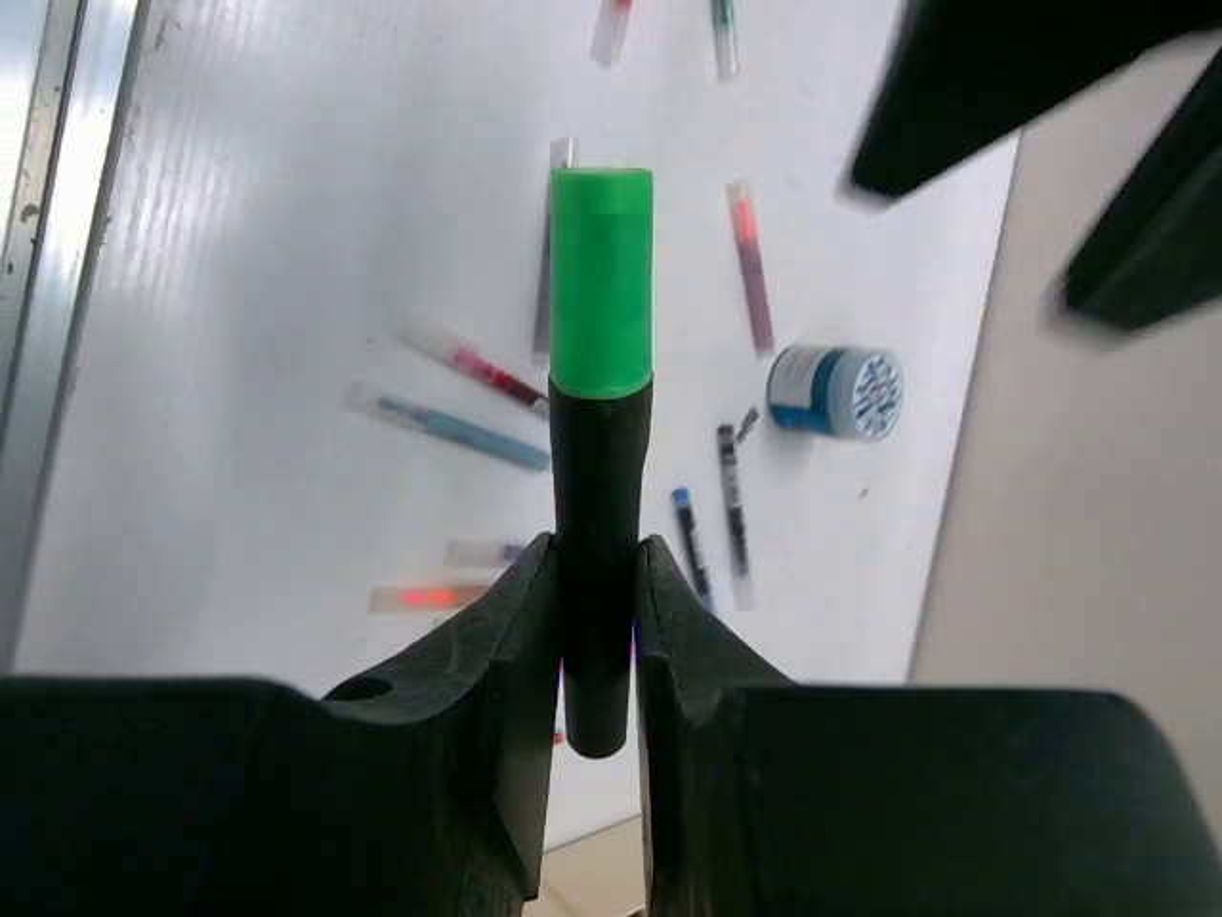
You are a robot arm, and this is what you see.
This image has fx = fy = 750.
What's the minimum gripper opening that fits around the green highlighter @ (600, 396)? 0.014 m.
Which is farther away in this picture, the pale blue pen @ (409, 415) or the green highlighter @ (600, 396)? The pale blue pen.
